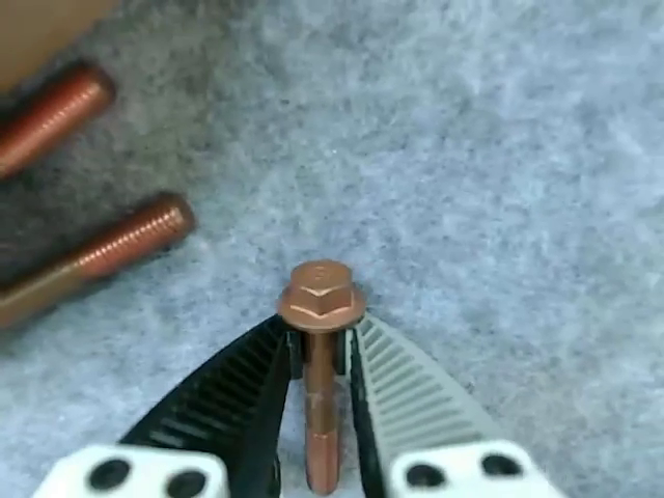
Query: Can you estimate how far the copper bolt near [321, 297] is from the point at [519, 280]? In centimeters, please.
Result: 4.8 centimeters
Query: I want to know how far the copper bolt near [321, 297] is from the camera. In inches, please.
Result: 4.0 inches
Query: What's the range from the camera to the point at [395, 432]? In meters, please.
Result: 0.081 meters
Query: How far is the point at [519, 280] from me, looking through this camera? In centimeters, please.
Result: 11.2 centimeters
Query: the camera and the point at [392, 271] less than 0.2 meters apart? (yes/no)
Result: yes
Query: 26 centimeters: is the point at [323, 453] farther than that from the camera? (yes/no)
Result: no
